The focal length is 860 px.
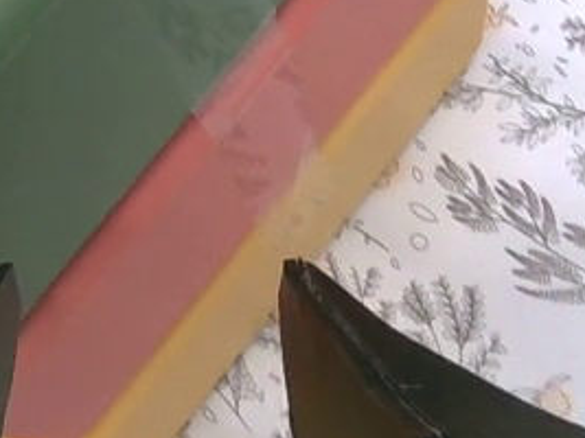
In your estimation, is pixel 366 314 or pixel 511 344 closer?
pixel 366 314

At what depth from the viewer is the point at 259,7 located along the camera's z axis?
17.9cm

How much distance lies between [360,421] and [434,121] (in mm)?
251

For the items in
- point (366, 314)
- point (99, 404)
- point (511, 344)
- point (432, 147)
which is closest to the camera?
point (366, 314)

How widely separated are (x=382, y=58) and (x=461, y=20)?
0.166 ft

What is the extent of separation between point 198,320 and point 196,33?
110 mm

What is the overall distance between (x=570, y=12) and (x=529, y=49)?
0.02 metres

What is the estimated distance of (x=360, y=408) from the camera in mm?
100

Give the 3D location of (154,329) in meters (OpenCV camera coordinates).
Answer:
(-0.038, 0.030, 0.233)

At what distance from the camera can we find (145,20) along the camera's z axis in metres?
0.15

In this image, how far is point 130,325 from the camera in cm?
21.5

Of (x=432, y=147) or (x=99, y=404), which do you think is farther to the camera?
(x=432, y=147)

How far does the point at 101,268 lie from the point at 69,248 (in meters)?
0.01

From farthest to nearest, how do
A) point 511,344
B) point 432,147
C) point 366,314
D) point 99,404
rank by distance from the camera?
point 432,147 → point 511,344 → point 99,404 → point 366,314

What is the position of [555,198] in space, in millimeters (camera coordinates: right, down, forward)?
(92, -8, 324)

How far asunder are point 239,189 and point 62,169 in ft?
0.24

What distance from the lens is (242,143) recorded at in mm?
204

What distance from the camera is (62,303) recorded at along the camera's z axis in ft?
0.59

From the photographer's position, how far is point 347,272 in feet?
1.07

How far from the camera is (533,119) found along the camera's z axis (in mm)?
335

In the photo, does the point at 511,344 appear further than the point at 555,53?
No

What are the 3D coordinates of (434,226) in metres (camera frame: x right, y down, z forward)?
(0.051, 0.002, 0.327)

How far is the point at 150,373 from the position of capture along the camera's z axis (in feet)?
0.81
